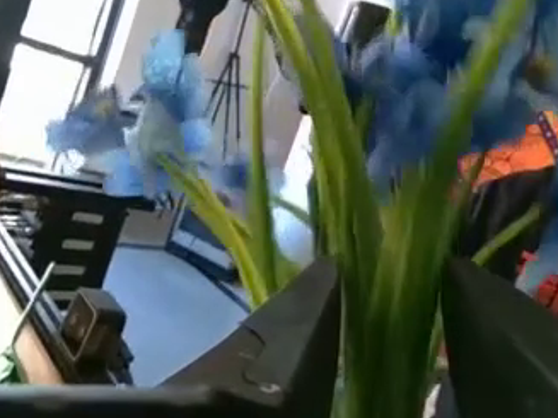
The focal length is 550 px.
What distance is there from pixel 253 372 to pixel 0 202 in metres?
0.817

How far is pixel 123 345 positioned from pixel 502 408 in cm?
41.8

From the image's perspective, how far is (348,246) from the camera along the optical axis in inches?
4.16

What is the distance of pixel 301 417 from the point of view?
0.231 feet

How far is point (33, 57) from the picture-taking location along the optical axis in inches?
131.25

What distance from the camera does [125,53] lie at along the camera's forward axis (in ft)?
11.127

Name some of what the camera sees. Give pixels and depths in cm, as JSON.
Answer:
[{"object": "stems", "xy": [376, 289], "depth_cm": 10.4}]

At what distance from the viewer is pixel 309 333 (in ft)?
0.247

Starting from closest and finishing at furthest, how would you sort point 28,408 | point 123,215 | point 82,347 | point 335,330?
point 28,408 → point 335,330 → point 82,347 → point 123,215

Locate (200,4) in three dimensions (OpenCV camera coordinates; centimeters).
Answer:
(-11.6, -30.8, 83.5)

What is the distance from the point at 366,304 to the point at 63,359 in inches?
16.12

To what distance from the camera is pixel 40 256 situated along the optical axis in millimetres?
859

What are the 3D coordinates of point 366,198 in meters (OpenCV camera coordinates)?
(0.017, -0.002, 0.106)

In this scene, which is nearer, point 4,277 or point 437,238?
point 437,238

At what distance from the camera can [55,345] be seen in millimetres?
470

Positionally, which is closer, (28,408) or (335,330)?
(28,408)

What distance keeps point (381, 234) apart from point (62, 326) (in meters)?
0.440

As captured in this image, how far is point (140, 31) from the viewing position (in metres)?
3.366
